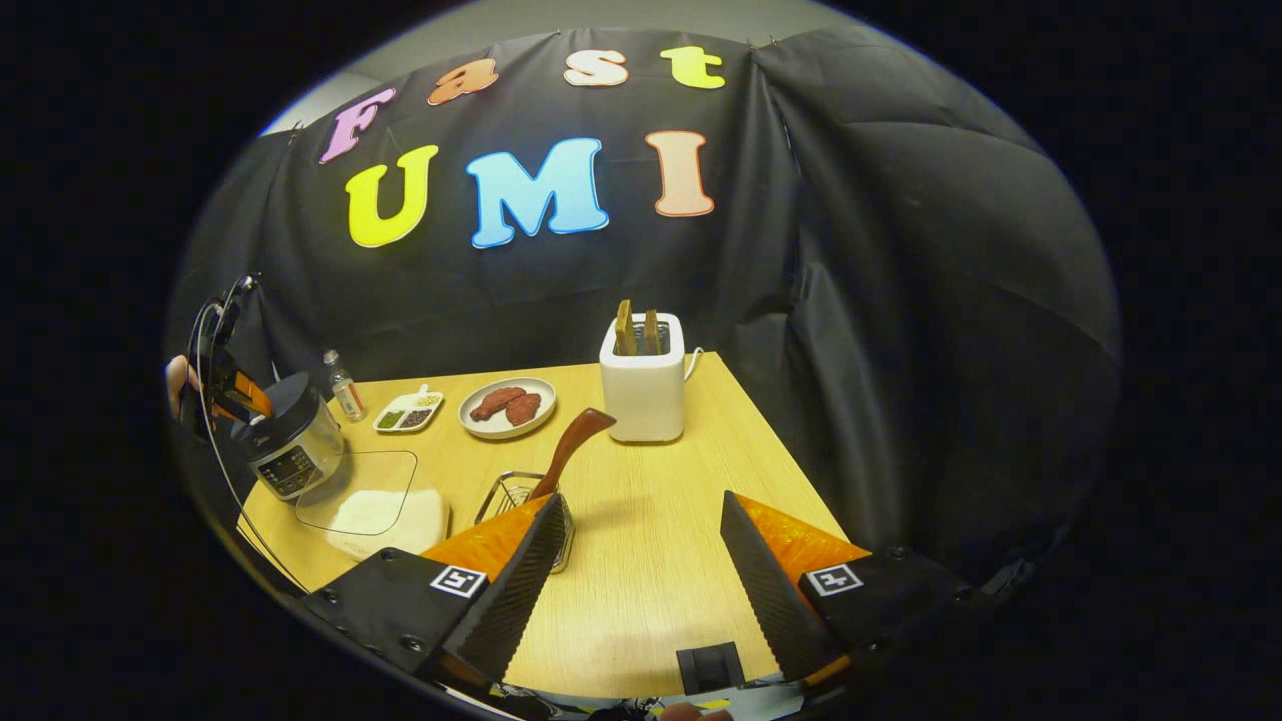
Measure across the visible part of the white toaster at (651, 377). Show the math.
Actual size ~ 11.7 cm
Endpoints: (602, 377), (683, 377)
Size in the image = 683 - 602 = 81 px
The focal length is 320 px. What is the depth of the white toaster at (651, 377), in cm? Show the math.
Distance = focal length * actual size / size in the image = 320 * 11.7 / 81 = 46.2 cm
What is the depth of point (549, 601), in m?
0.244
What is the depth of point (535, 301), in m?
0.868
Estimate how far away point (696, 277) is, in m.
0.936
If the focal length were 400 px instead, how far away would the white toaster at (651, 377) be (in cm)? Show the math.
Distance = focal length * actual size / size in the image = 400 * 11.7 / 81 = 57.8 cm
